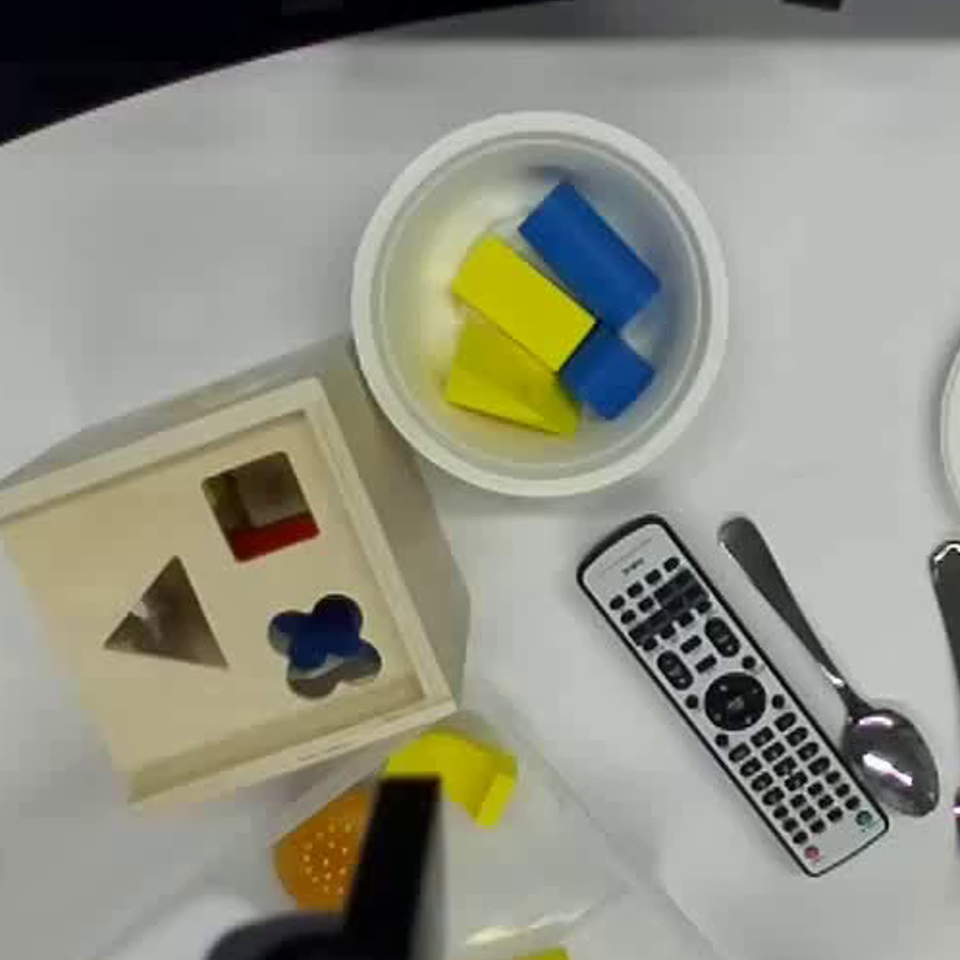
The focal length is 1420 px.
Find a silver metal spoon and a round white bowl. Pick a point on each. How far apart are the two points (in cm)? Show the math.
Silver metal spoon: at (881, 746), depth ≈ 70.8 cm
Round white bowl: at (479, 178), depth ≈ 60.1 cm
Offset in the image plane ≈ 31.6 cm
Depth offset = 70.8 - 60.1 = 10.7 cm
Total distance = sqrt(offset in the image plane^2 + depth offset^2) = sqrt(31.6^2 + 10.7^2) = 33.4 cm
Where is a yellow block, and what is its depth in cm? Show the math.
Position in the image: (496, 284)
Edge pixels: (464, 257), (576, 345)
Span in the image = sqrt((576 - 464)^2 + (345 - 257)^2) = 142 px
Real span ≈ 6.1 cm
Distance from the camera = focal length * real span / span in the image = 1420 * 6.1 / 142 = 61.0 cm
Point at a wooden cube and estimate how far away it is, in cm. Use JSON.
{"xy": [222, 531], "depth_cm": 53.3}
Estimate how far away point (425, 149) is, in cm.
61.7
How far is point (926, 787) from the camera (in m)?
0.717
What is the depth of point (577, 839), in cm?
73.5
